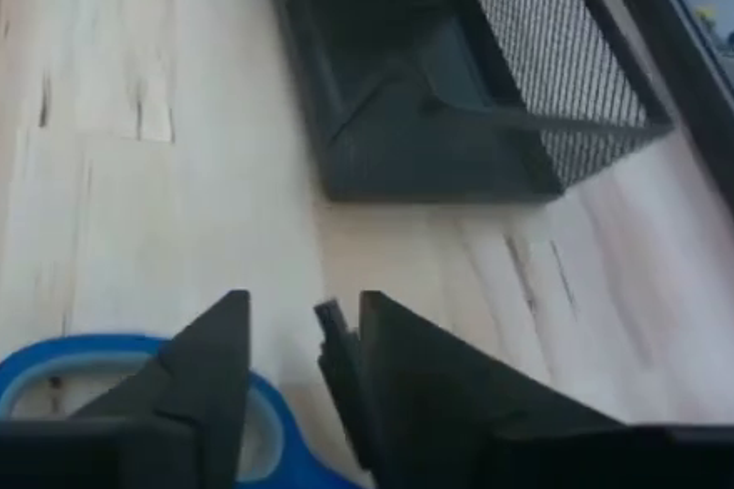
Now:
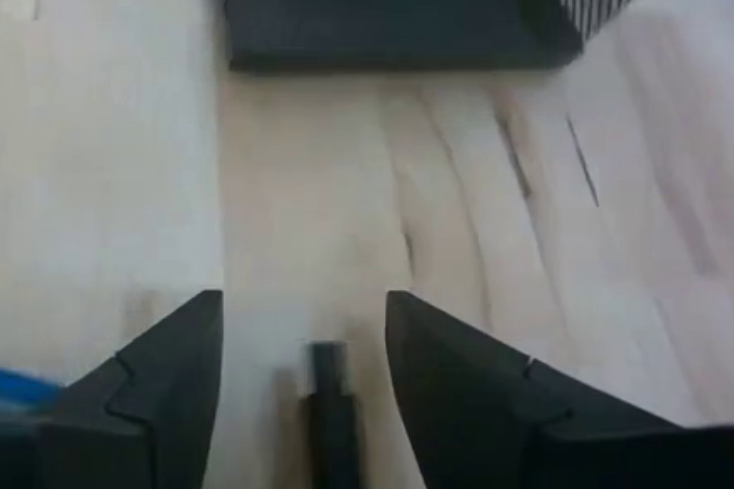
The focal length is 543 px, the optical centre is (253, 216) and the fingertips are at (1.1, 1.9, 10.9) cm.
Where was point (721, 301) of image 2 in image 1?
[658, 390]
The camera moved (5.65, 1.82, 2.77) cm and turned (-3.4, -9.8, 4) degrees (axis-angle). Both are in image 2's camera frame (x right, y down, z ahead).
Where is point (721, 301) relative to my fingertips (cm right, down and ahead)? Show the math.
Same point in image 1: (658, 390)
Lens distortion: small
With the camera's turn undone = (658, 390) rotated by (3.4, 9.8, -4) degrees = (829, 344)
Disparity in x = 829 - 721 = 108 px
Pixels from centre = 829 - 253 = 576 px
Depth = (focal length * move right - pixels from centre * move ahead) / disparity = (543 * 5.65 - 576 * 2.77) / 108 = (3067.95 - 1595.52) / 108 = 1472.43 / 108 = 13.6 cm
Right of the camera: about 11.9 cm
Down from the camera: about 2.2 cm
From the fingertips = (right, down, depth) - fingertips = (11.9, 2.2, 13.6) - (1.1, 1.9, 10.9) = (10.8, 0.3, 2.7) cm
Between the fingers? no
